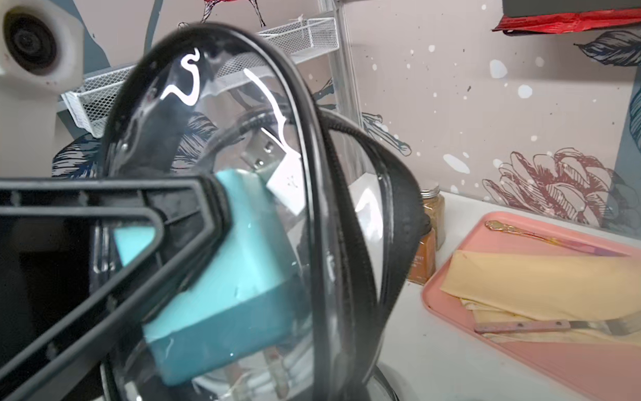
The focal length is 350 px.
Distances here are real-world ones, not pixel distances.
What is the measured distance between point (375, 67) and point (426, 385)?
61.7cm

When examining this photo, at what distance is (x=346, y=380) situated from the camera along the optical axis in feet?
0.274

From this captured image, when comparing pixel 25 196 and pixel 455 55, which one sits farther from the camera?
pixel 455 55

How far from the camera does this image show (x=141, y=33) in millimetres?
555

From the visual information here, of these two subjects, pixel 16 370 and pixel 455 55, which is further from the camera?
pixel 455 55

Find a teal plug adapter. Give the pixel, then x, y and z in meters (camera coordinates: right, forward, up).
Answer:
(230,283), at (-0.023, 0.091, -0.020)

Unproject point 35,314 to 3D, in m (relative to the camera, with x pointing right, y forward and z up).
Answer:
(-0.080, 0.104, -0.030)

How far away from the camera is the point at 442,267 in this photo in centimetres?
55.6

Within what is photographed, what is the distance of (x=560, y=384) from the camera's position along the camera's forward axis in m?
0.383

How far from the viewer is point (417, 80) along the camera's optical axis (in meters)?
0.732

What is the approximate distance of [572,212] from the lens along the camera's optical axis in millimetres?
621

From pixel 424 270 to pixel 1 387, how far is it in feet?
1.675

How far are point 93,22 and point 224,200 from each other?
1.834 feet

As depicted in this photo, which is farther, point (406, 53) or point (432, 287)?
point (406, 53)

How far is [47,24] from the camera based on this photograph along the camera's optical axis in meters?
0.142

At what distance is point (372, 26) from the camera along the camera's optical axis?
74.6cm

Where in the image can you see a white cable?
(283,181)

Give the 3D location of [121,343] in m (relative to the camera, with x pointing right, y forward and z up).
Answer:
(-0.052, 0.097, -0.036)

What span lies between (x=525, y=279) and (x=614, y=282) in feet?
0.369
